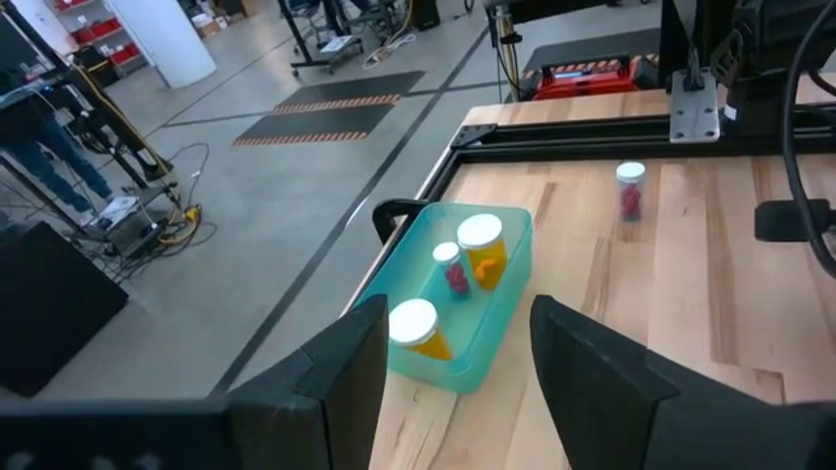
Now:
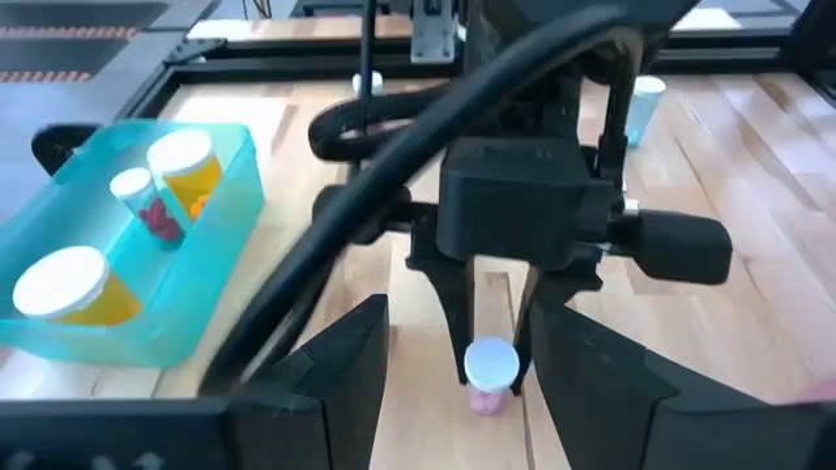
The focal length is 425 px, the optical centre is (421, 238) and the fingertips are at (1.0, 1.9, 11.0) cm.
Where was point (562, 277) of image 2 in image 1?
out of view
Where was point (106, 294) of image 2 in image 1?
[434, 334]
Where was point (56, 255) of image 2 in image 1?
[406, 303]
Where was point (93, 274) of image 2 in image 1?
[430, 320]
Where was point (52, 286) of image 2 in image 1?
[405, 325]
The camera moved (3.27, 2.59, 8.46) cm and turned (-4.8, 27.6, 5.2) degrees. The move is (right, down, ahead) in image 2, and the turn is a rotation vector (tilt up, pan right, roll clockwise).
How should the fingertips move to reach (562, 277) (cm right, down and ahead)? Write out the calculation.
Match in image 1: out of view, so can't triangulate
Depth ≈ 18.9 cm
Right of the camera = (x - centre x) * depth / focal length = (562 - 421) * 18.9 / 425 = 6.3 cm
Down from the camera = (y - centre y) * depth / focal length = (277 - 238) * 18.9 / 425 = 1.7 cm
Offset = (right, down, depth) - fingertips = (6.3, 1.7, 18.9) - (1.0, 1.9, 11.0) = (5.3, -0.2, 7.9) cm
Between the fingers? no
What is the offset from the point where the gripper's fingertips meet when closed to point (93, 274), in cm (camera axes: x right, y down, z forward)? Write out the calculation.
Match in image 1: (430, 320)
Lens distortion: small
With the camera's turn undone = (430, 320) rotated by (4.8, -27.6, -5.2) degrees = (219, 299)
Parallax in x = 219 - 93 = 126 px
Pixels from centre = 219 - 421 = -202 px
Depth = (focal length * move right - pixels from centre * move ahead) / parallax = (425 * 3.27 - (-202) * 8.46) / 126 = (1389.75 - (-1708.92)) / 126 = 3098.67 / 126 = 24.6 cm
Right of the camera ≈ -19.3 cm
Down from the camera ≈ 2.1 cm
Offset = (right, down, depth) - fingertips = (-19.3, 2.1, 24.6) - (1.0, 1.9, 11.0) = (-20.3, 0.2, 13.6) cm
Between the fingers? no
